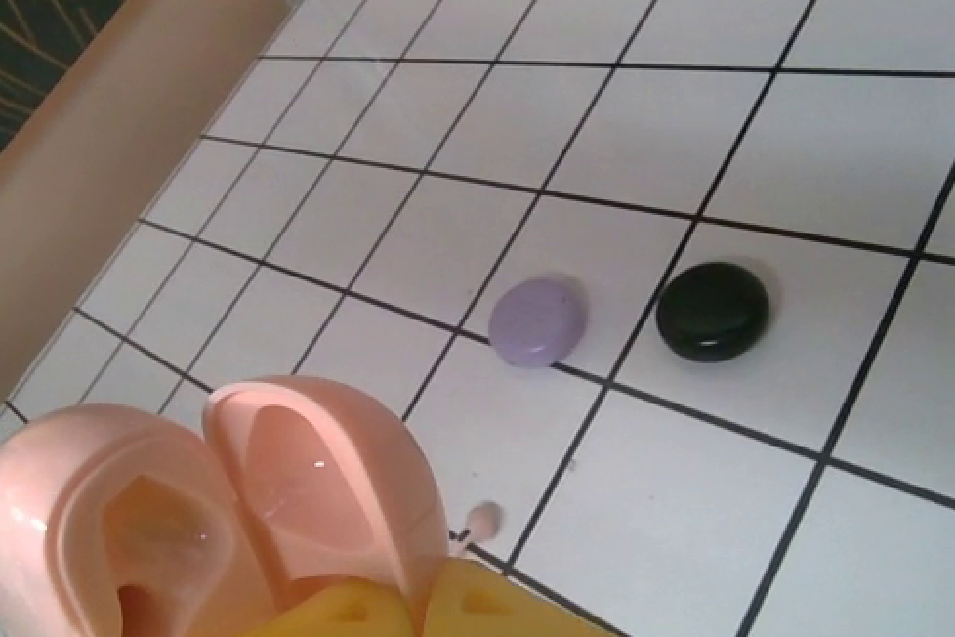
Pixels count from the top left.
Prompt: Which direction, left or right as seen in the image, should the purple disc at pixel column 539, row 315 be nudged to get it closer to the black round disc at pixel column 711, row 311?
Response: right

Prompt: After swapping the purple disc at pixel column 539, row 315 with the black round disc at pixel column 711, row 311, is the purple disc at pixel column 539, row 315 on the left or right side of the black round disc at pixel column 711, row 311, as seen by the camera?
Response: right

